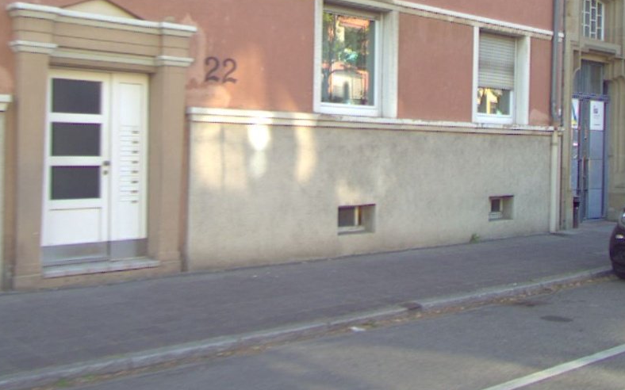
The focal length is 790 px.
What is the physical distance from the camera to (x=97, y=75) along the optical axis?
28.0 ft

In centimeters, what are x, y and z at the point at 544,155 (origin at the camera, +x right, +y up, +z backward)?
(417, 70, -1453)

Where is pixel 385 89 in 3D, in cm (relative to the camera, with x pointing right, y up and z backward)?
(107, 151, -1168)

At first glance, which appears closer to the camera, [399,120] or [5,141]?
[5,141]

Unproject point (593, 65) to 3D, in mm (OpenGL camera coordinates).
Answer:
(5771, 2585, -16545)

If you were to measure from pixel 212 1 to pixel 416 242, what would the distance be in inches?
193

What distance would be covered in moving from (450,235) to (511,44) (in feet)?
11.9

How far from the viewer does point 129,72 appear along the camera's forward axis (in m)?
8.78

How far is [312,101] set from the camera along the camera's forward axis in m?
10.5

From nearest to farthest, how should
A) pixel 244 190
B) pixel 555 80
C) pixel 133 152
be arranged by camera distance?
1. pixel 133 152
2. pixel 244 190
3. pixel 555 80

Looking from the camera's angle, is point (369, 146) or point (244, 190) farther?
point (369, 146)

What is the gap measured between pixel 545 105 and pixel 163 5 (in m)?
8.24

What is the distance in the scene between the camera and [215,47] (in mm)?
9345

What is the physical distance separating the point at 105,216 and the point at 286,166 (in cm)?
256

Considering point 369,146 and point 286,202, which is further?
point 369,146

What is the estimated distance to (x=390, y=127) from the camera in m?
11.6

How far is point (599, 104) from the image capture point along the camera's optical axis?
16.7m

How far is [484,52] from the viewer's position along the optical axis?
1341 centimetres

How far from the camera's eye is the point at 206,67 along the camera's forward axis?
30.4 ft

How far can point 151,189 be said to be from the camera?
8.99 meters

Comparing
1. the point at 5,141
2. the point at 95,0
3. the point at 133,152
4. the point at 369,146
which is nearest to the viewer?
the point at 5,141

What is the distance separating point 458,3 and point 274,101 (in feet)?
13.7

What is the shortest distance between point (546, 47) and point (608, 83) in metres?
3.41
